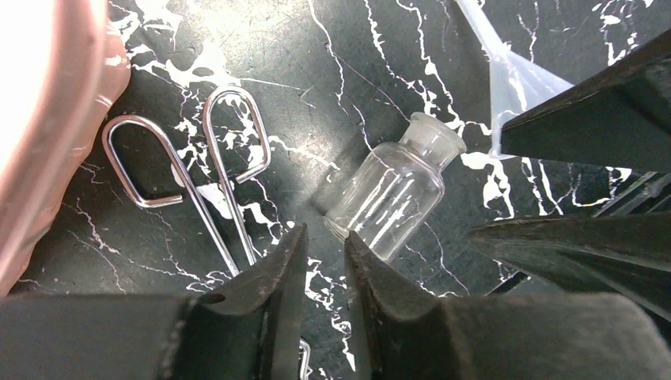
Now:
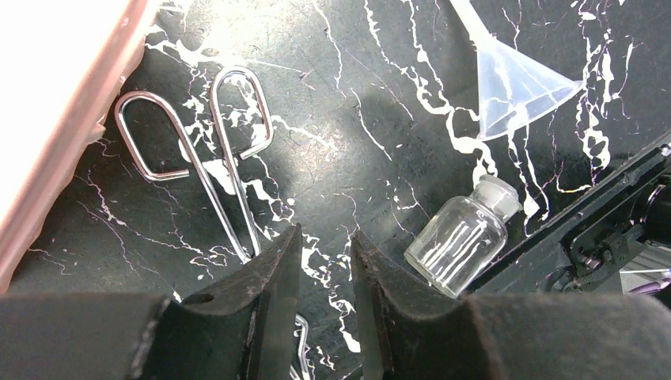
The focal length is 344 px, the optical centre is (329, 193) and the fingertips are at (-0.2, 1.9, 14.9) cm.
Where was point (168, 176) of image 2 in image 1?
[161, 202]
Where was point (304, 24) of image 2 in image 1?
[302, 39]
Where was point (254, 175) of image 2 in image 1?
[251, 198]
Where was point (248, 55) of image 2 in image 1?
[243, 73]
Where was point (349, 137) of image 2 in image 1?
[351, 156]
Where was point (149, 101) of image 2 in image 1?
[138, 125]
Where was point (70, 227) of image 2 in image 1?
[60, 256]
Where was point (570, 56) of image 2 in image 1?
[591, 64]
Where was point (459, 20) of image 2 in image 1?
[470, 29]
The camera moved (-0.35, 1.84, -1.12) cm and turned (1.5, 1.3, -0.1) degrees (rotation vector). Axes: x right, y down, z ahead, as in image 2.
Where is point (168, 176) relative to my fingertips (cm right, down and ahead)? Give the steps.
Match in image 1: (161, 202)
Lens distortion: small
Without the rotation = (161, 202) rotated by (-1.5, -1.3, 0.1) degrees = (151, 211)
Shift in y = 211 - 176 = 35 px
Pixels from centre = 211 - 193 = 18 px
Depth = (focal length × move down - pixels from centre × move ahead) / shift = (344 × 1.84 - 18 × (-1.12)) / 35 = (632.96 - (-20.16)) / 35 = 653.12 / 35 = 18.7 cm
Right of the camera = (x - centre x) × depth / focal length = (168 - 329) × 18.7 / 344 = -8.8 cm
Down from the camera = (y - centre y) × depth / focal length = (176 - 193) × 18.7 / 344 = -0.9 cm
From the fingertips = (right, down, depth) - fingertips = (-8.8, -0.9, 18.7) - (-0.2, 1.9, 14.9) = (-8.6, -2.8, 3.8) cm
Between the fingers? no
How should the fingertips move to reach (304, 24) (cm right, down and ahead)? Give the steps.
Match in image 1: (302, 39)
Lens distortion: small
Without the rotation = (302, 39) rotated by (-1.5, -1.3, 0.1) degrees = (295, 49)
Shift in y = 49 - 24 = 25 px
Pixels from centre = 49 - 193 = -144 px
Depth = (focal length × move down - pixels from centre × move ahead) / shift = (344 × 1.84 - (-144) × (-1.12)) / 25 = (632.96 - 161.28) / 25 = 471.68 / 25 = 18.9 cm
Right of the camera = (x - centre x) × depth / focal length = (304 - 329) × 18.9 / 344 = -1.4 cm
Down from the camera = (y - centre y) × depth / focal length = (24 - 193) × 18.9 / 344 = -9.3 cm
From the fingertips = (right, down, depth) - fingertips = (-1.4, -9.3, 18.9) - (-0.2, 1.9, 14.9) = (-1.2, -11.2, 4.0) cm
Between the fingers? no
